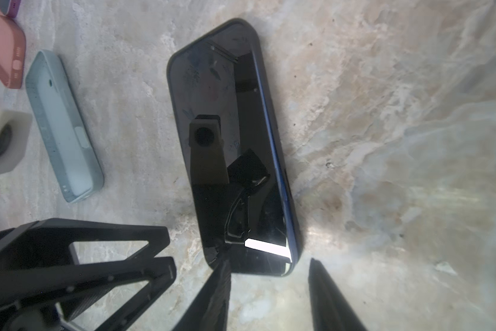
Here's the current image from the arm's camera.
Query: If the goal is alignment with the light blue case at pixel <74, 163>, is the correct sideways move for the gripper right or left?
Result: Left.
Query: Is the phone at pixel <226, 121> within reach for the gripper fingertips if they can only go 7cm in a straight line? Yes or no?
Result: No.
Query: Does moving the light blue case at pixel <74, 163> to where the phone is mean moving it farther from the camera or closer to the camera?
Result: Closer.
